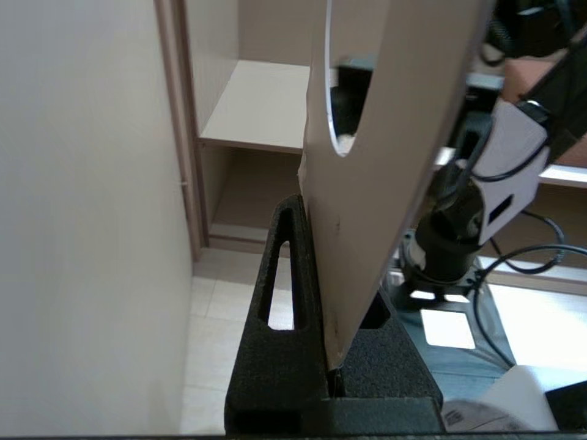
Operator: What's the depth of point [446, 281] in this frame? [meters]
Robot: 0.464 meters
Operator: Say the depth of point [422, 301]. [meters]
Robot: 0.467 meters
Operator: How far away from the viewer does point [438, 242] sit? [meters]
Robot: 0.442 meters
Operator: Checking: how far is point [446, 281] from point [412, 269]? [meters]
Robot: 0.039 meters
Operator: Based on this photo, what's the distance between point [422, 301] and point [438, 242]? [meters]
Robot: 0.074 meters
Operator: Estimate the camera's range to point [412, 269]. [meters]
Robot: 0.476 meters
